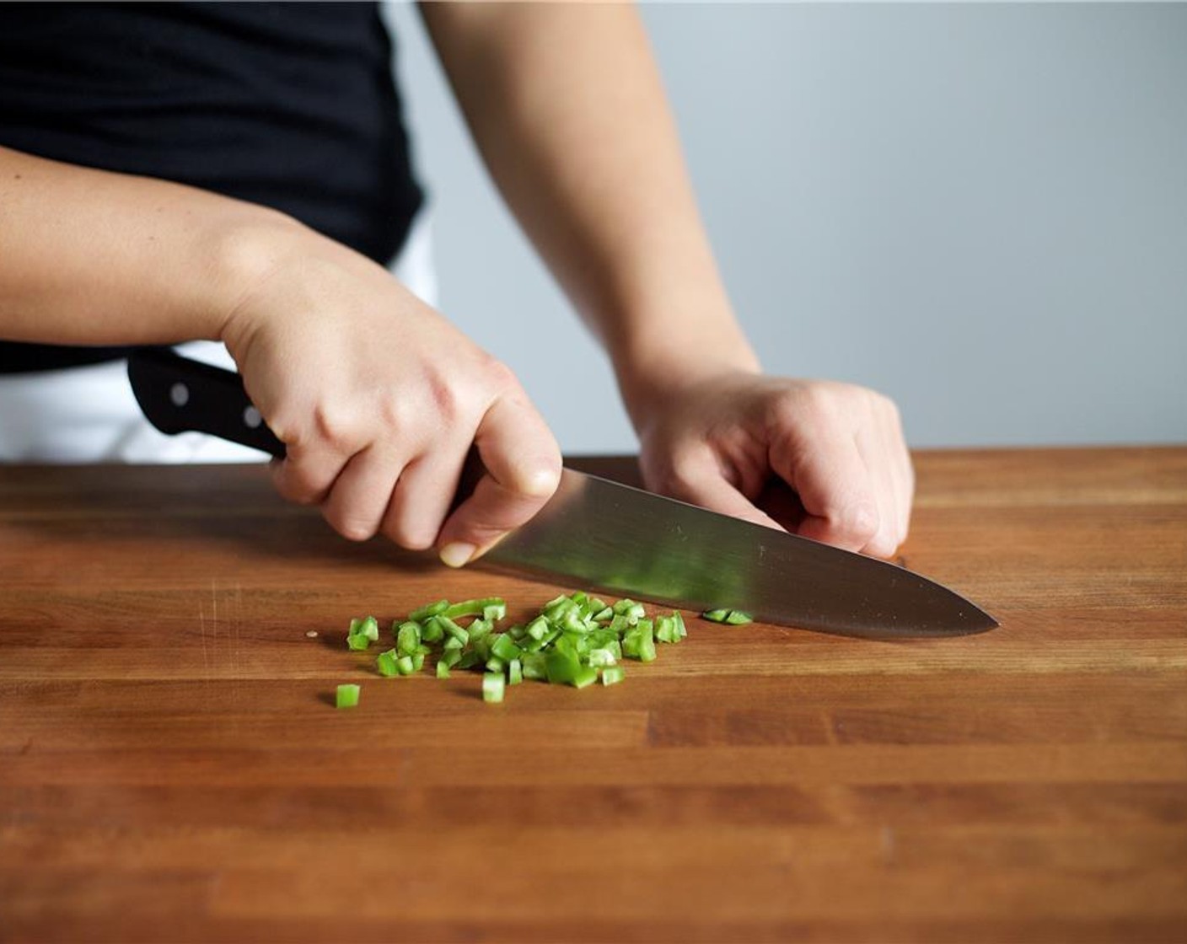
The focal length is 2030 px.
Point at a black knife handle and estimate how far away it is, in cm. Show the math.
Location: (197, 399)
Endpoints: (128, 363), (284, 444)
Apparent span = sqrt((284 - 128)^2 + (444 - 363)^2) = 176 px
Actual span ≈ 6.2 cm
Depth = focal length * actual span / apparent span = 2030 * 6.2 / 176 = 71.5 cm
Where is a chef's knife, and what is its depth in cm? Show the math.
Location: (627, 532)
Endpoints: (134, 389), (989, 627)
Apparent span = sqrt((989 - 134)^2 + (627 - 389)^2) = 888 px
Actual span ≈ 29.9 cm
Depth = focal length * actual span / apparent span = 2030 * 29.9 / 888 = 68.4 cm
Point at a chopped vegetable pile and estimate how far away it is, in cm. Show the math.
Location: (521, 647)
Endpoints: (348, 645), (687, 633)
Apparent span = sqrt((687 - 348)^2 + (645 - 633)^2) = 339 px
Actual span ≈ 10.9 cm
Depth = focal length * actual span / apparent span = 2030 * 10.9 / 339 = 65.3 cm
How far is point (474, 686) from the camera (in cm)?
63.5
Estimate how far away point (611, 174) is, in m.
0.840
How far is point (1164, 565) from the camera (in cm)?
71.4
